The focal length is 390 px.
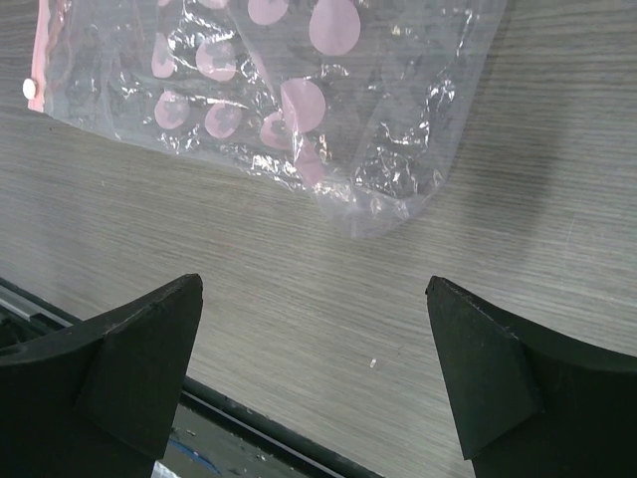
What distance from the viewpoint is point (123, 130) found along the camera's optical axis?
302 millimetres

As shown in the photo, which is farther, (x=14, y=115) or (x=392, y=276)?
(x=14, y=115)

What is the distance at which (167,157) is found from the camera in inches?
11.90

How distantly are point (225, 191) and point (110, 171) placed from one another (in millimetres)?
133

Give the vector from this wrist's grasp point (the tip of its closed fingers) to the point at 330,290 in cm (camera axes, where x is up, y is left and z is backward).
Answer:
(-1.7, -1.0, -11.2)

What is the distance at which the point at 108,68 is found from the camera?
295 mm

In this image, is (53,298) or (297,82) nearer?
(297,82)

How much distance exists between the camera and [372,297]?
24.7 centimetres

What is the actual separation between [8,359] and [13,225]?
514mm

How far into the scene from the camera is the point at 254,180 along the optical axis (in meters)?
0.27

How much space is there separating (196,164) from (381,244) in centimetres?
15.2

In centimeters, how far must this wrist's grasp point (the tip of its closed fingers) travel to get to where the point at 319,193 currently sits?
9.7

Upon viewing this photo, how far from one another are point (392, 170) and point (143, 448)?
172 millimetres

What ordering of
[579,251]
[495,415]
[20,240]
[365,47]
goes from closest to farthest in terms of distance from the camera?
[495,415], [579,251], [365,47], [20,240]

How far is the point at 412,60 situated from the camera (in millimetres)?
196

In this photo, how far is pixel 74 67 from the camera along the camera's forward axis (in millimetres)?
310

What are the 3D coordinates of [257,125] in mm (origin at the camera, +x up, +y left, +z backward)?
(73, 41, -252)

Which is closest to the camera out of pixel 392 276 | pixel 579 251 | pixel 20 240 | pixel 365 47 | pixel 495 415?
pixel 495 415

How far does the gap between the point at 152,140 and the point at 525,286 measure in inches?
10.72

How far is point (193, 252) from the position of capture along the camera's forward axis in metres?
0.32

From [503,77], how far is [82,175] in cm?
36.3

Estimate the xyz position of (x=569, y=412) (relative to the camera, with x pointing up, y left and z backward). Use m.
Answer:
(-0.029, -0.042, -0.065)

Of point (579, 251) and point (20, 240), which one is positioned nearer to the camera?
point (579, 251)

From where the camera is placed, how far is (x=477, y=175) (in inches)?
7.74

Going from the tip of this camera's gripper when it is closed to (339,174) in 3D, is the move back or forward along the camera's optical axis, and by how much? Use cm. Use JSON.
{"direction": "forward", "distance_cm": 7.9}

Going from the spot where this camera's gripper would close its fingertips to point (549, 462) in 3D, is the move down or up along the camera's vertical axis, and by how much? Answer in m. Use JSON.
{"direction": "down", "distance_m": 0.025}

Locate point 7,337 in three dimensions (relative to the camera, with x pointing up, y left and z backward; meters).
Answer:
(-0.131, 0.417, -0.514)
